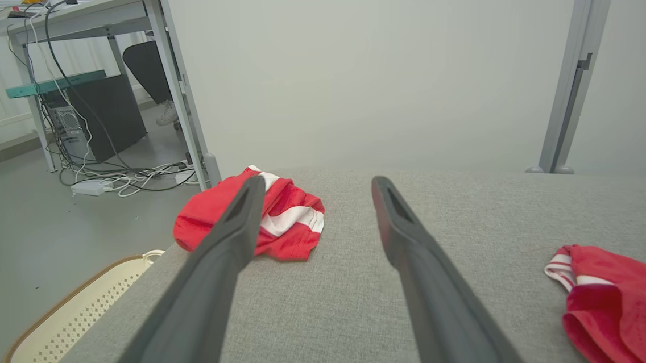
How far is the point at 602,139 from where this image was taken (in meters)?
0.600

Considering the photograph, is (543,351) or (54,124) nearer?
(543,351)

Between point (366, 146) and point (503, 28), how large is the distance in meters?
0.407

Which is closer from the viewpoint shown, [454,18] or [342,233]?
[342,233]

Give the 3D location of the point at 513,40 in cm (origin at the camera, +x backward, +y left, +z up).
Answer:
(-55.5, -40.5, 30.0)

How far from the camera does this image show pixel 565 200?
329 mm

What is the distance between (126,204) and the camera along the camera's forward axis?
122.1 centimetres

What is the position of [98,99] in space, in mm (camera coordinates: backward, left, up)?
(-1598, 1327, 484)

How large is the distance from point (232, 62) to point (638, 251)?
2.832 ft

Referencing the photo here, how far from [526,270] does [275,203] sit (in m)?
0.251

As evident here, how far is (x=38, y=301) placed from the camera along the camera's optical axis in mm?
791

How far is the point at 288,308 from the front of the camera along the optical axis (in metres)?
0.247

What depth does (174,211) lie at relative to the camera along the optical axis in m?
1.129

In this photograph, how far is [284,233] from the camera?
30.6 centimetres

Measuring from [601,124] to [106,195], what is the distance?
1828 millimetres

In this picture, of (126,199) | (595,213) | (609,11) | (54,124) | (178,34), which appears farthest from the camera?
(54,124)

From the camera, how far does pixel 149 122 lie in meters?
2.326
